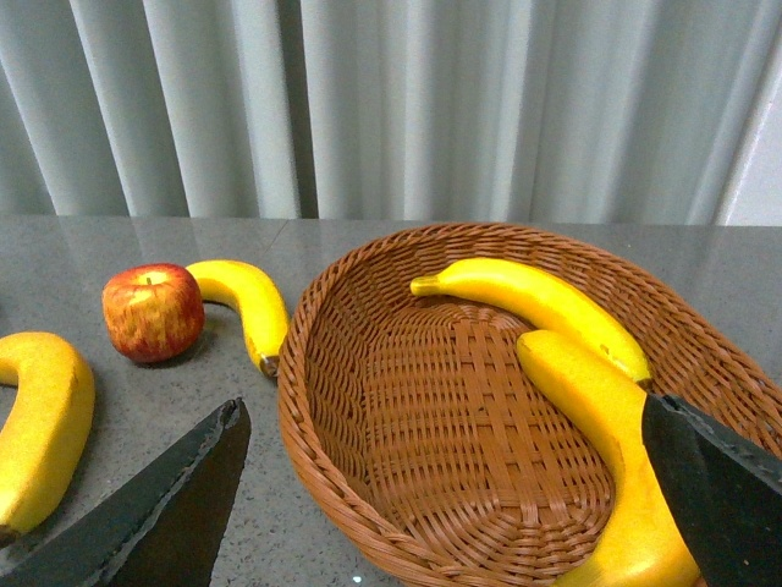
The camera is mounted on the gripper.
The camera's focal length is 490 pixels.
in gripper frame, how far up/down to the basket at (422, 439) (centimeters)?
down: 14.4 centimeters

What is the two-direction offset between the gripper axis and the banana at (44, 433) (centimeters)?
left: 19.7 centimeters, then down: 12.4 centimeters

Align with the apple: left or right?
left

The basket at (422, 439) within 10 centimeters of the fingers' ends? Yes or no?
no

